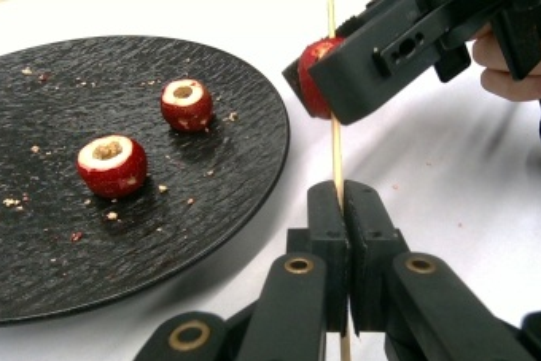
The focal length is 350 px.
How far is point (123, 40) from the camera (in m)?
0.247
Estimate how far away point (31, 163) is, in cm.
18.1
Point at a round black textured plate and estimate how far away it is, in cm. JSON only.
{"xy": [69, 91], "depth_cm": 22.1}
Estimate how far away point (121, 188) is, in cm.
16.4
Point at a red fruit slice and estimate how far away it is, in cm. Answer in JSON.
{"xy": [110, 158], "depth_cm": 17.0}
